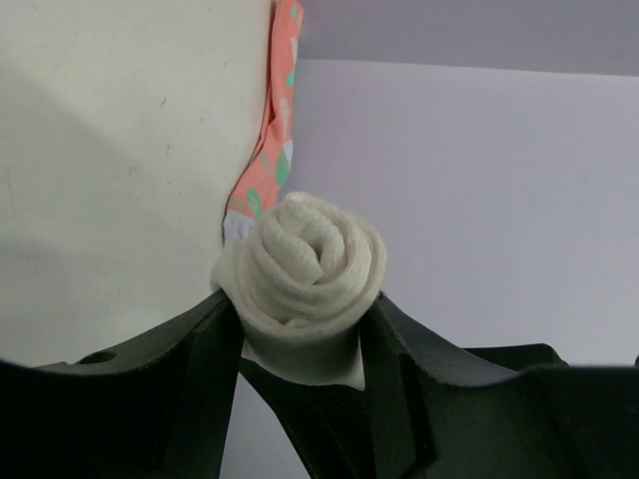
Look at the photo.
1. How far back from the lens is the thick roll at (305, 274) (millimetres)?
About 118 millimetres.
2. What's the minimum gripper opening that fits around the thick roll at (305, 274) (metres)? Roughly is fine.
About 0.05 metres.
